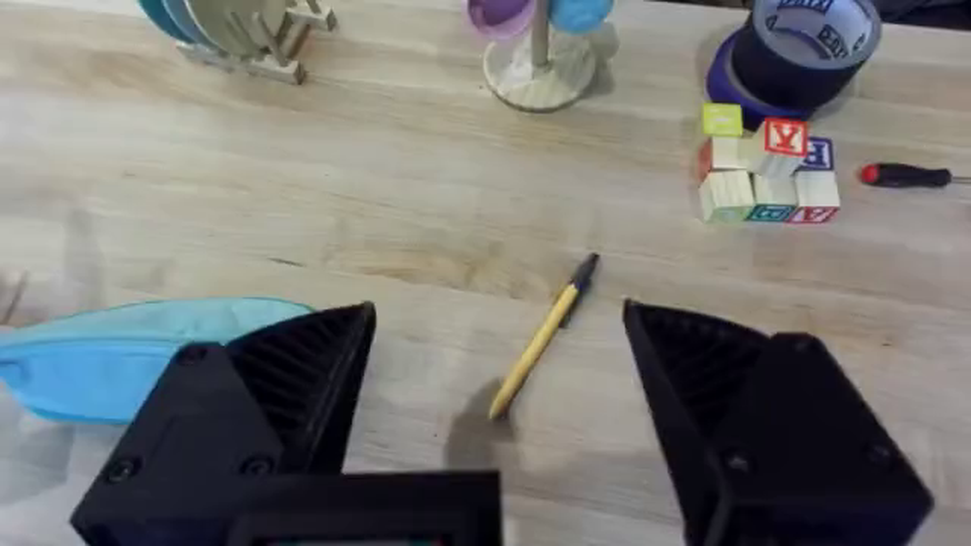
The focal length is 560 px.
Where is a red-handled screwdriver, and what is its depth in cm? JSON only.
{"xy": [909, 176], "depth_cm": 43.2}
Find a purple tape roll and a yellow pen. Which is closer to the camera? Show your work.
Purple tape roll: pixel (721, 81), depth ≈ 46.2 cm
Yellow pen: pixel (542, 334), depth ≈ 40.7 cm
Comparison: 40.7 < 46.2
Closer to the camera: yellow pen
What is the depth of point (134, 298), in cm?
44.6
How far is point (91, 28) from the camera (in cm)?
55.8
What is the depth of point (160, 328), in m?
0.345
